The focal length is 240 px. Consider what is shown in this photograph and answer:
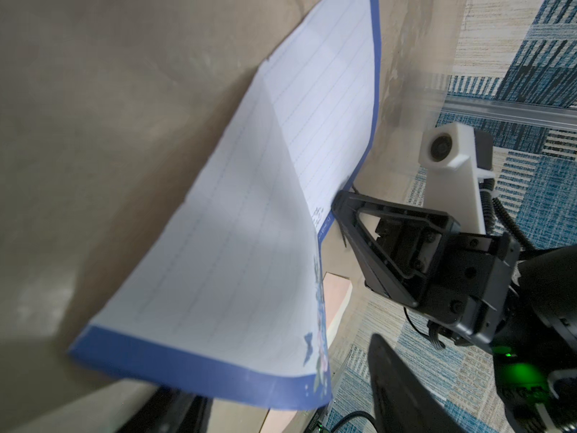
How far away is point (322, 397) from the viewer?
0.123m

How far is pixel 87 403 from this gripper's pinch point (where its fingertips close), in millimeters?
61

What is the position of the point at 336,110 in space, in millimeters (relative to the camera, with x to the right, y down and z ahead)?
(24, -49, 118)

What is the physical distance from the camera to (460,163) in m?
0.186

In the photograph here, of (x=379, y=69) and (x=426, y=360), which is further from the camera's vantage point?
(x=426, y=360)

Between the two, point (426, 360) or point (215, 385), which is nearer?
point (215, 385)

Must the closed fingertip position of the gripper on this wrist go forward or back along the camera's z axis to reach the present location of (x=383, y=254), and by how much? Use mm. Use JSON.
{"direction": "forward", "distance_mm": 64}

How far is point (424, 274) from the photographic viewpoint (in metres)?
0.160

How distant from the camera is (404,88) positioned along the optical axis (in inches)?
8.83

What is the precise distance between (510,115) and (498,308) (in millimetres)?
711

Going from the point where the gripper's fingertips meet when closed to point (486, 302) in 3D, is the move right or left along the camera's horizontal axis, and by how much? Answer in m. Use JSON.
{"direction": "right", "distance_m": 0.114}

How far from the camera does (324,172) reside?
0.131 meters

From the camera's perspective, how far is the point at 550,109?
22.21 inches

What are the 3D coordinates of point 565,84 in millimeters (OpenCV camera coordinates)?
(585, -260, 496)

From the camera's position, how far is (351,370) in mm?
737

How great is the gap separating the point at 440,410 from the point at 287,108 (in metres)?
0.095

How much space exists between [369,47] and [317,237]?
102 millimetres

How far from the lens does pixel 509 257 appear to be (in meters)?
0.145

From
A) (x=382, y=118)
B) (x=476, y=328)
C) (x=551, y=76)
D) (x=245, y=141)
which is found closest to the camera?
(x=245, y=141)

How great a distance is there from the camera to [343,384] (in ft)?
2.444

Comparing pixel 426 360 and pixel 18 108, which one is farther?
pixel 426 360

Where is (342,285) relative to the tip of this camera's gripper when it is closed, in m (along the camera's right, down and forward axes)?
(0.058, 0.022, 0.170)

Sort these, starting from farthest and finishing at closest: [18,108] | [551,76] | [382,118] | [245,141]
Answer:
[551,76] → [382,118] → [245,141] → [18,108]

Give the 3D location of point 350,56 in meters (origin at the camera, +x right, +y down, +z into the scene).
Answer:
(0.029, -0.071, 0.111)

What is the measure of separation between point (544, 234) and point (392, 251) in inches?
25.69

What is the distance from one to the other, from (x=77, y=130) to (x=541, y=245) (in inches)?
32.53

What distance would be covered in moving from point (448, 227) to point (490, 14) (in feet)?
1.622
